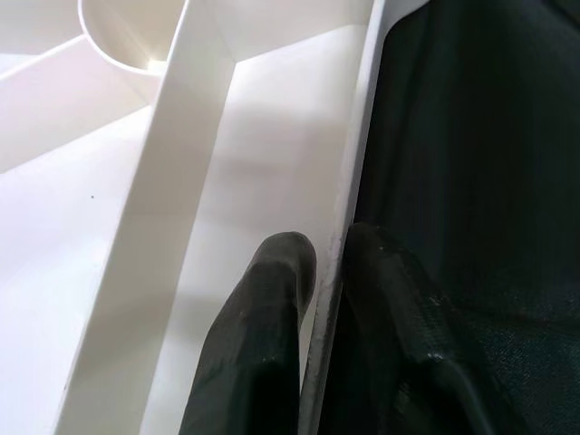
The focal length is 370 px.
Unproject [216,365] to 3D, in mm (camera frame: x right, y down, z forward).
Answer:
(-13, 24, 60)

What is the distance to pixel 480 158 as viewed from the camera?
11.0 cm

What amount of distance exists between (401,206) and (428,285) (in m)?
0.047

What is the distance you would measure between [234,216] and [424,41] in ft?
0.317

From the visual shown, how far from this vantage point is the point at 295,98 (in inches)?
6.40

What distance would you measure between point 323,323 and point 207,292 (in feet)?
0.249

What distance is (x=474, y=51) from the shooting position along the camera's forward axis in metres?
0.121

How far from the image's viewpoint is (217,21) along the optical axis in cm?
15.6

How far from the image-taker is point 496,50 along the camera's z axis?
0.119 m

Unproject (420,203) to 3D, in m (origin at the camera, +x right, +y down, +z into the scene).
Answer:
(0.038, -0.004, 0.110)

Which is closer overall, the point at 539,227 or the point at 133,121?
the point at 539,227

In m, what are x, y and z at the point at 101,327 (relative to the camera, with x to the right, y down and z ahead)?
(-0.060, 0.035, 0.116)

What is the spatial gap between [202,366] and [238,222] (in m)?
0.093

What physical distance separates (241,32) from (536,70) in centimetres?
11.4

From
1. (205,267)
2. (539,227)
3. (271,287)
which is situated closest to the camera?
(271,287)

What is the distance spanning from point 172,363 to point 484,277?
0.373 feet

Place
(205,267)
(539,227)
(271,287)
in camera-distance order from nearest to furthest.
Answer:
1. (271,287)
2. (539,227)
3. (205,267)

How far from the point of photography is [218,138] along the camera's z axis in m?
0.167

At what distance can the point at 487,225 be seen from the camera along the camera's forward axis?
4.11 inches

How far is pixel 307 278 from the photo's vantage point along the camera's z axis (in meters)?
0.082

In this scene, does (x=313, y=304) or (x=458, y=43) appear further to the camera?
(x=458, y=43)

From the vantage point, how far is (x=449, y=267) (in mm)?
104

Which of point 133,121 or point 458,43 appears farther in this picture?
point 133,121
